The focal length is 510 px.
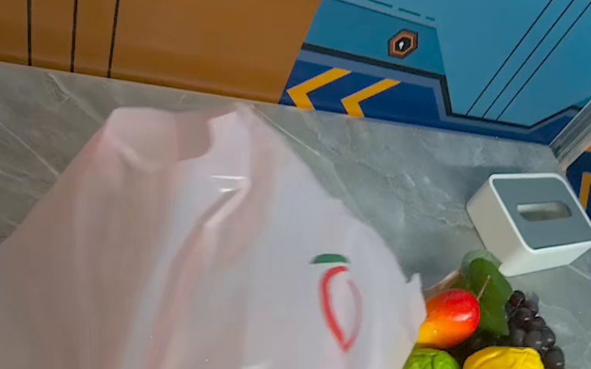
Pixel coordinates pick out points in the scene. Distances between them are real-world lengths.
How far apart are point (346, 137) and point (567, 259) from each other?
14.42 inches

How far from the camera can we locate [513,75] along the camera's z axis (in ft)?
2.573

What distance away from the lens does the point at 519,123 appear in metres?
0.884

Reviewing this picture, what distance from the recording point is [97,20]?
59.6 centimetres

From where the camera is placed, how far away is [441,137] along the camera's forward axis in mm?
794

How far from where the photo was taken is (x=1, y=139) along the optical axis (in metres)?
0.533

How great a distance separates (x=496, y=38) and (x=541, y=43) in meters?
0.087

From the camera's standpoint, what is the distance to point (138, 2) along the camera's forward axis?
0.590 metres

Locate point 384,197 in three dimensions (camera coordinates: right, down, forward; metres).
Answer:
(0.120, 0.017, 0.666)

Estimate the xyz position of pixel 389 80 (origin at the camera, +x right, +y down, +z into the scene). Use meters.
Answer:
(0.140, -0.139, 0.740)

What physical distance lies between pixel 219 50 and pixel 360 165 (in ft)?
0.701

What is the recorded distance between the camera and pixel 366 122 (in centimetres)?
74.5

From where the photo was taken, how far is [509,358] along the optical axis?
403 millimetres

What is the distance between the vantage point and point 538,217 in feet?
2.195

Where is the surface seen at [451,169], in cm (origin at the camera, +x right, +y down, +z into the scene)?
(24.0, -2.2, 75.8)
